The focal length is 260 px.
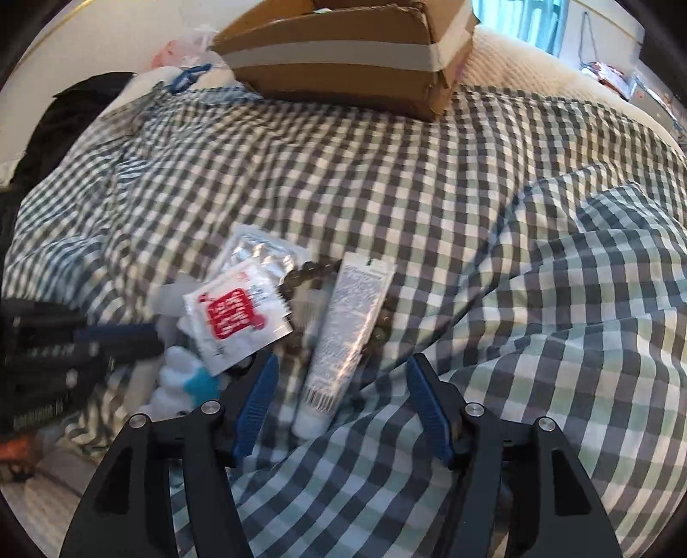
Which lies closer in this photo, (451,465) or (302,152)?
(451,465)

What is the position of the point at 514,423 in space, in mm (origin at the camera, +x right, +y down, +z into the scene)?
(59, 46, 67)

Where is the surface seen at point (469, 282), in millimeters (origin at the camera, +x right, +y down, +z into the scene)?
(82, -3, 156)

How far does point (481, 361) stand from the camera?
0.120 metres

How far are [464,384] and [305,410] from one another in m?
0.095

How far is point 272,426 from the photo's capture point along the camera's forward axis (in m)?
0.147

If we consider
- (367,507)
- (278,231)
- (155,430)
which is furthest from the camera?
(278,231)

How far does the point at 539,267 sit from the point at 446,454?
0.404 feet

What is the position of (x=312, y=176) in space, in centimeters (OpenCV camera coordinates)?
(-2.4, -9.2, 20.2)

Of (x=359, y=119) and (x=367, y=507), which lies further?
(x=359, y=119)

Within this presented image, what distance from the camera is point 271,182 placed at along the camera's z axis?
0.210 metres

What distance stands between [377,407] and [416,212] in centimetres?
13.5

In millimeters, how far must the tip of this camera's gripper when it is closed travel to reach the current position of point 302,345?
49

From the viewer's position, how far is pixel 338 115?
0.241m

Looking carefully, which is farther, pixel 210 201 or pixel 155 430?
pixel 210 201

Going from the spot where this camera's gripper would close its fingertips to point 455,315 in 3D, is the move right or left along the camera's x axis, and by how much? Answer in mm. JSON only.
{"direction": "right", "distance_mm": 68}

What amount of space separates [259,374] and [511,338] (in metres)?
0.127

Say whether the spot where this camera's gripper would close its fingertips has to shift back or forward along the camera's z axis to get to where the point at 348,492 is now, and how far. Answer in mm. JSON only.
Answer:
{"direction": "back", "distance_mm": 36}

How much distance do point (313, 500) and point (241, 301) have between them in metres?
0.120

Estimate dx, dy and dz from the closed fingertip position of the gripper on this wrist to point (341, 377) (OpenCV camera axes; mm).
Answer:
(-1, 15, 17)

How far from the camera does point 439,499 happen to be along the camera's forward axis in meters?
0.072

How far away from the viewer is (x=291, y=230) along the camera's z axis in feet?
0.634

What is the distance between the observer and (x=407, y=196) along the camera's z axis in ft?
0.614

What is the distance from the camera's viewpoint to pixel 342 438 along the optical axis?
0.119m

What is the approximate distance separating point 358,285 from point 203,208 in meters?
0.144

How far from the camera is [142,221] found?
0.171 m

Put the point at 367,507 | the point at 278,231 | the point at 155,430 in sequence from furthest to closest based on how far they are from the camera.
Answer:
the point at 278,231 → the point at 367,507 → the point at 155,430
